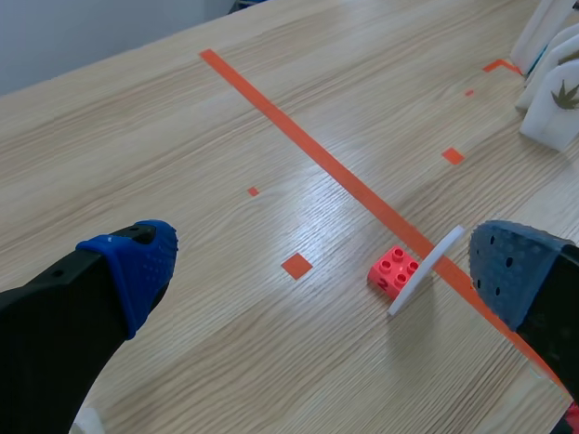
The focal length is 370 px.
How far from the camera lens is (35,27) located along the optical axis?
0.956 meters

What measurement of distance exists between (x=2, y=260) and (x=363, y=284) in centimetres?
31.0

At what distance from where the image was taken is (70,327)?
74mm

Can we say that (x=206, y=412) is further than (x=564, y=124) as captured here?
No

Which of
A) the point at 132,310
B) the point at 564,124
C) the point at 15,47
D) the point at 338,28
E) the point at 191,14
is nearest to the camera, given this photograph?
the point at 132,310

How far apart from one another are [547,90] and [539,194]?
10.9 centimetres

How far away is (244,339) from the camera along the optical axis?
0.915 ft

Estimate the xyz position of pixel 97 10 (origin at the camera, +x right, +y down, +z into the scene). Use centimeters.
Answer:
(-55.8, -59.9, 106.7)

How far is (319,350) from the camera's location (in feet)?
0.900

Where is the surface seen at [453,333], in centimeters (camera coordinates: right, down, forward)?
(12.9, 9.2, 28.3)

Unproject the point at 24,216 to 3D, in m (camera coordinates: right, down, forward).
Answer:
(-0.246, -0.001, 0.340)

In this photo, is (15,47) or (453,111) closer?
(453,111)

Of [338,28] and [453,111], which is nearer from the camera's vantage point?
[453,111]

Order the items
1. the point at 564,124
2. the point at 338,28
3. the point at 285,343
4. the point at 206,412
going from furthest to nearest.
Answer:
the point at 338,28
the point at 564,124
the point at 285,343
the point at 206,412

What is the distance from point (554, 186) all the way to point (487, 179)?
0.228ft

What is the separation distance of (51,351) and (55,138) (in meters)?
0.405

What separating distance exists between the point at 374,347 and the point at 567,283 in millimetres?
218

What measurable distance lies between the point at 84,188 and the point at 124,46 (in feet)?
3.344

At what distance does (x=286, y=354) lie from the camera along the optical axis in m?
0.273

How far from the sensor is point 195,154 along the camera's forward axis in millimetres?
387

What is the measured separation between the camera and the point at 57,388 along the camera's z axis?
71mm

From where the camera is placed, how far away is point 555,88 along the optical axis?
1.199ft

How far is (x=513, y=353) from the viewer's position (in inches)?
10.80
